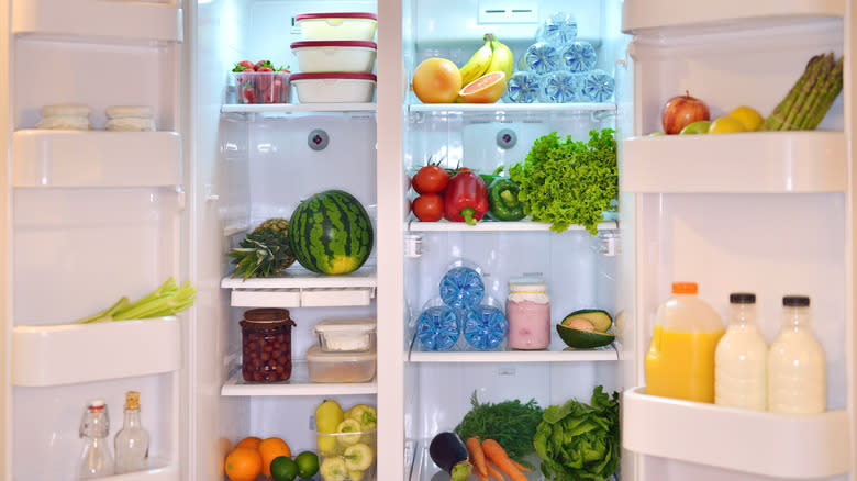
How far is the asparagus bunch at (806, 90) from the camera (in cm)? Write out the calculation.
Edges: (842, 55), (786, 131)
Physical size: about 20.2 cm
Size in the image = sqrt((842 - 786)^2 + (131 - 55)^2) = 94 px
Focal length: about 850 px
Depth = focal length * physical size / size in the image = 850 * 20.2 / 94 = 182.7 cm
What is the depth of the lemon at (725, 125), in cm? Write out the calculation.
Edges: (708, 131), (746, 129)
Physical size: about 8.4 cm
Size in the image = sqrt((746 - 708)^2 + (131 - 129)^2) = 38 px
Depth = focal length * physical size / size in the image = 850 * 8.4 / 38 = 187.9 cm
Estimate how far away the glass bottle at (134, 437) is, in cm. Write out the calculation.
Edges: (128, 390), (134, 472)
Physical size: about 20.8 cm
Size in the image = sqrt((134 - 128)^2 + (472 - 390)^2) = 82 px
Depth = focal length * physical size / size in the image = 850 * 20.8 / 82 = 215.6 cm
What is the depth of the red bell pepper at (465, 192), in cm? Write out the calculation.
Edges: (466, 167), (466, 223)
Physical size: about 17.6 cm
Size in the image = 223 - 167 = 56 px
Depth = focal length * physical size / size in the image = 850 * 17.6 / 56 = 267.1 cm
